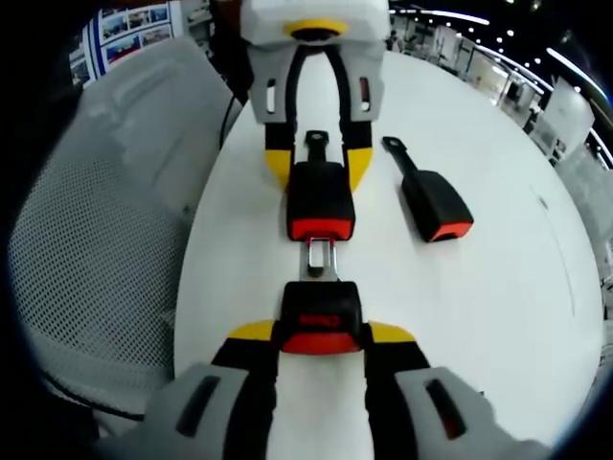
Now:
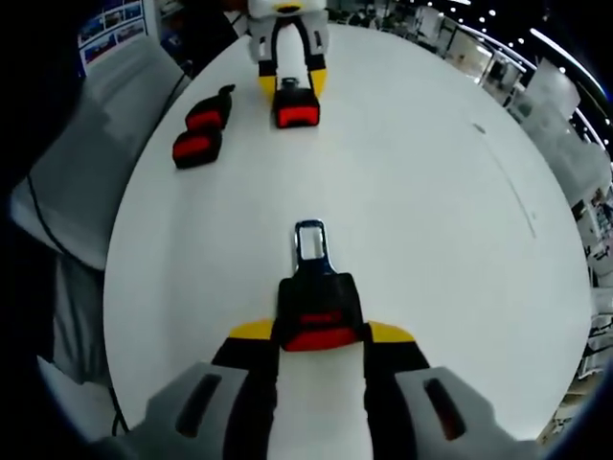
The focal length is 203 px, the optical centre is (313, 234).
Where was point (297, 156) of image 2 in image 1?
[450, 294]
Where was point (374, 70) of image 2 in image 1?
[457, 127]
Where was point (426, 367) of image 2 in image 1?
on the gripper
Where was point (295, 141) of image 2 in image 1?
[443, 267]
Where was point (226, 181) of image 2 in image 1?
hidden
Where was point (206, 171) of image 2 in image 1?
hidden
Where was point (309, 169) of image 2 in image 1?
[462, 312]
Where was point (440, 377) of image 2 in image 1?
on the gripper
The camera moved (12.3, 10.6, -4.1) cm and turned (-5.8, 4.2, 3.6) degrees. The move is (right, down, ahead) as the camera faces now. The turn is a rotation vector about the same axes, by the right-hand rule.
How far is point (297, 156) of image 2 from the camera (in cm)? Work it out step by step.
Same point in image 1: (450, 294)
Lens distortion: too large to triangulate
Estimated depth ~ 19.1 cm
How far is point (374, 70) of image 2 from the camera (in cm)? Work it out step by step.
Same point in image 1: (457, 127)
Lens distortion: too large to triangulate
Estimated depth ~ 33.8 cm
